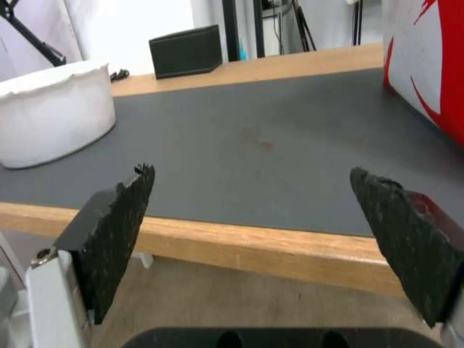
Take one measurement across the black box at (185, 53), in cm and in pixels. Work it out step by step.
True span ≈ 22.6 cm
Edge pixels: (153, 60), (220, 46)
Span in the image = √((220 − 153)² + (60 − 46)²) = 68 px
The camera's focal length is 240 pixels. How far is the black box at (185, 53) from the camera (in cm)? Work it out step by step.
Depth = focal length × true span / span in the image = 240 × 22.6 / 68 = 79.8 cm
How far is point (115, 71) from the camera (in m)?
0.993
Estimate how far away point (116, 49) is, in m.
0.953
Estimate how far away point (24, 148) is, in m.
0.378
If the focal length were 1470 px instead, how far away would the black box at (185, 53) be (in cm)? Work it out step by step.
Depth = focal length × true span / span in the image = 1470 × 22.6 / 68 = 488.6 cm
